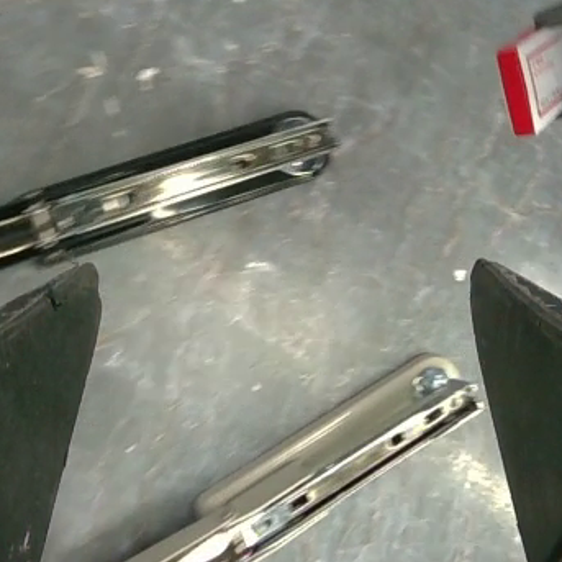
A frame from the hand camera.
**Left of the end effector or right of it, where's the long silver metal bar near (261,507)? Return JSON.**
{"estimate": "left"}

